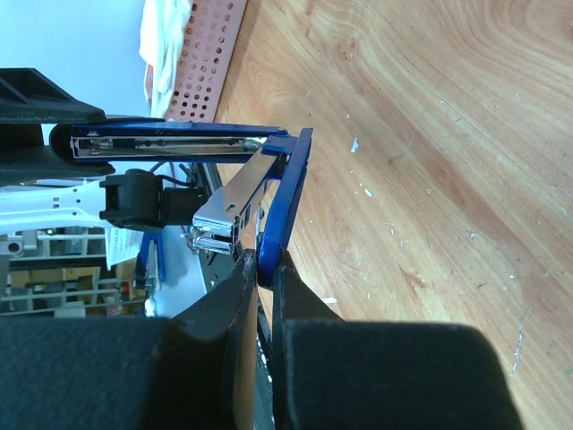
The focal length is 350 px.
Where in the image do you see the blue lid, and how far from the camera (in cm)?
(285, 206), 13.6 cm

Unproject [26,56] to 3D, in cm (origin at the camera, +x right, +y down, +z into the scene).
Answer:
(-45.6, -27.5, 61.0)

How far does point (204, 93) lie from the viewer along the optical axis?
531 mm

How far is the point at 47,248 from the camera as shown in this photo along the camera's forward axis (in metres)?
3.951

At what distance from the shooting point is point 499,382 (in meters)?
0.031

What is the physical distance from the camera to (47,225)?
1.579ft

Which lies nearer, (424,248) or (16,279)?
(424,248)

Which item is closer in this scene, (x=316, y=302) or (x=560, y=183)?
(x=316, y=302)

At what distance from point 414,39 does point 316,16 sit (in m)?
0.134

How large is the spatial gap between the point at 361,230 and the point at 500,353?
0.404 ft

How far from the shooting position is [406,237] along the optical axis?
238 millimetres

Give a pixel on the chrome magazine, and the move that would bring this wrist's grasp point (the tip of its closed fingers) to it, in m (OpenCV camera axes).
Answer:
[228,202], offset (-0.016, -0.024, -0.005)

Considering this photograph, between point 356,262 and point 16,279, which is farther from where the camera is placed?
point 16,279

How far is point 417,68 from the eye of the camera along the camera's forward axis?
23.3 centimetres

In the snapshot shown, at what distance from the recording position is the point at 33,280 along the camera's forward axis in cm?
406.3

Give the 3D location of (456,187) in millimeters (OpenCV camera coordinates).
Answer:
(103, -15, 208)

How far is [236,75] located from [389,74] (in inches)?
11.81

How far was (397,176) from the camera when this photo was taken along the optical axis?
0.246 m

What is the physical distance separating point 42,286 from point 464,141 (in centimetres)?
501.4
